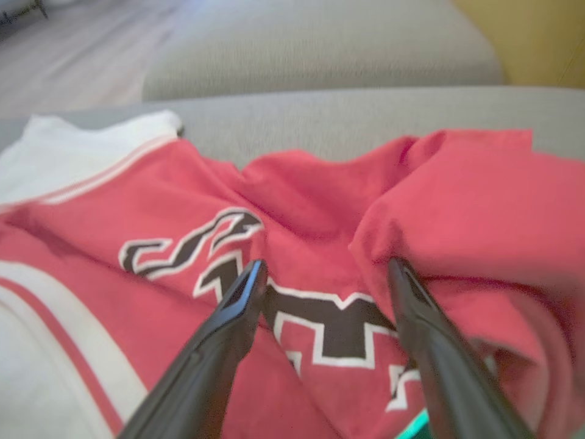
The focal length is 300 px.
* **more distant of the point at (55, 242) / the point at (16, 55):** the point at (16, 55)
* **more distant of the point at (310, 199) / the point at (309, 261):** the point at (310, 199)
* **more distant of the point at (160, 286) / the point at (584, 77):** the point at (584, 77)
